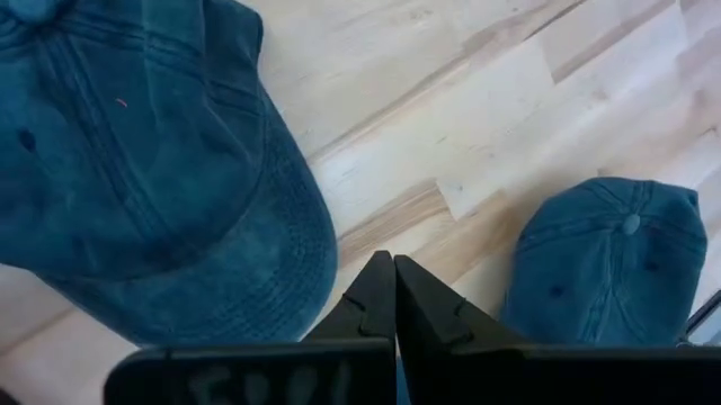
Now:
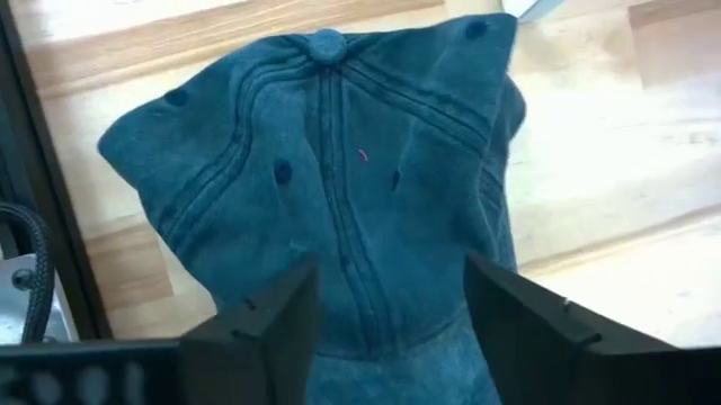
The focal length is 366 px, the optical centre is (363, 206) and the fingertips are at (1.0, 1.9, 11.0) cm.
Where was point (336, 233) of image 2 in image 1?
[108, 176]
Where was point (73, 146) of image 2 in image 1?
out of view
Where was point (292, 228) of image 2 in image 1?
[59, 185]
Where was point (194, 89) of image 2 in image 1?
out of view
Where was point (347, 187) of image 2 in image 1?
[116, 136]
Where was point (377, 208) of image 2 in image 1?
[149, 146]
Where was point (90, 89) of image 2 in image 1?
out of view
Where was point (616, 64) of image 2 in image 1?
out of view
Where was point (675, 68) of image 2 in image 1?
out of view
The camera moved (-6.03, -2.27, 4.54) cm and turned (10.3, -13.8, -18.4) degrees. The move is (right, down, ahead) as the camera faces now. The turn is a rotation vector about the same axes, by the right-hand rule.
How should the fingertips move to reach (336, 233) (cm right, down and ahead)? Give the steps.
Match in image 1: (108, 176)
Lens distortion: small
With the camera's turn undone = (108, 176) rotated by (-10.3, 13.8, 18.4) degrees = (233, 185)
Disparity in x = 233 - 336 = -103 px
Pixels from centre = 233 - 363 = -130 px
Depth = (focal length × move right - pixels from centre × move ahead) / disparity = (366 × (-6.03) - (-130) × 4.54) / (-103) = (-2206.98 - (-590.2)) / (-103) = -1616.78 / (-103) = 15.7 cm
Right of the camera = (x - centre x) × depth / focal length = (336 - 363) × 15.7 / 366 = -1.2 cm
Down from the camera = (y - centre y) × depth / focal length = (233 - 206) × 15.7 / 366 = 1.2 cm
Offset = (right, down, depth) - fingertips = (-1.2, 1.2, 15.7) - (1.0, 1.9, 11.0) = (-2.2, -0.7, 4.7) cm
Between the fingers? no
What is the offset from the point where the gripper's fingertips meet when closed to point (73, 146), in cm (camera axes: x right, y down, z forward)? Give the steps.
Match in image 1: out of view, so can't triangulate
Depth by eye ≈ 18.2 cm
Right of the camera ≈ -14.6 cm
Down from the camera ≈ -3.0 cm
Offset = (right, down, depth) - fingertips = (-14.6, -3.0, 18.2) - (1.0, 1.9, 11.0) = (-15.6, -4.9, 7.2) cm
Between the fingers? no
